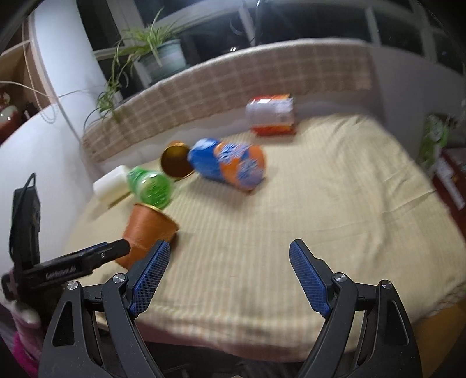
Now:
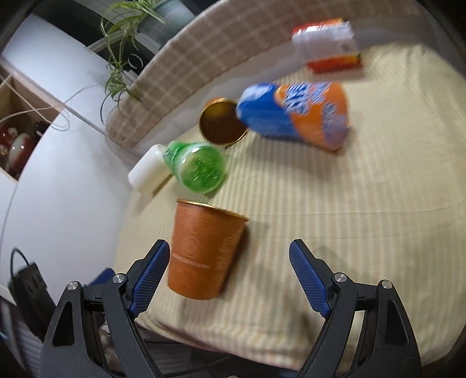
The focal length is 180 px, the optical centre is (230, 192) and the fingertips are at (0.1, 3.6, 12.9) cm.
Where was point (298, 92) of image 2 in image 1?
[229, 149]
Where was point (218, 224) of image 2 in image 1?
[159, 223]
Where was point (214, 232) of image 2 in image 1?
[156, 226]
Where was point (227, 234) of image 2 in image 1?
[164, 231]
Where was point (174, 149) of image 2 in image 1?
[137, 172]
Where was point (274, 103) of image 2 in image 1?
[212, 154]
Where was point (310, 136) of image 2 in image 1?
[230, 179]
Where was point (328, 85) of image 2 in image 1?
[247, 147]
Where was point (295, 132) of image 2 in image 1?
[221, 175]
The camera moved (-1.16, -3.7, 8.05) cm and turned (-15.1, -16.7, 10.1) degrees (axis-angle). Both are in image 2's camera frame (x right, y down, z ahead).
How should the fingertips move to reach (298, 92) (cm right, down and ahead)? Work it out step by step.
Match in image 1: (229, 149)
Lens distortion: too large to triangulate
Depth by eye ≈ 13.5 cm
Right of the camera ≈ 6.2 cm
Down from the camera ≈ -9.1 cm
From the fingertips = (right, down, depth) − fingertips = (6.2, -9.1, 13.5) − (0.1, 3.6, 12.9) = (6.1, -12.7, 0.6) cm
Would closing now pinch that exact spot? no
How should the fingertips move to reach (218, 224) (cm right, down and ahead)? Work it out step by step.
Match in image 1: (159, 223)
Lens distortion: small
Corrected for the turn = (159, 223) rotated by (15.1, 16.7, -10.1) degrees = (217, 181)
Parallax in y = 181 − 224 = -43 px
Pixels from centre = 181 − 192 = -11 px
Depth = (focal length × move down − pixels from centre × move ahead) / parallax = (180 × (-3.7) − (-11) × 8.05) / (-43) = (-666 − (-88.55)) / (-43) = -577.45 / (-43) = 13.4 cm
Right of the camera = (x − centre x) × depth / focal length = (218 − 230) × 13.4 / 180 = -0.9 cm
Down from the camera = (y − centre y) × depth / focal length = (224 − 192) × 13.4 / 180 = 2.4 cm
From the fingertips = (right, down, depth) − fingertips = (-0.9, 2.4, 13.4) − (0.1, 3.6, 12.9) = (-1.0, -1.2, 0.5) cm
Would closing now pinch that exact spot? maybe
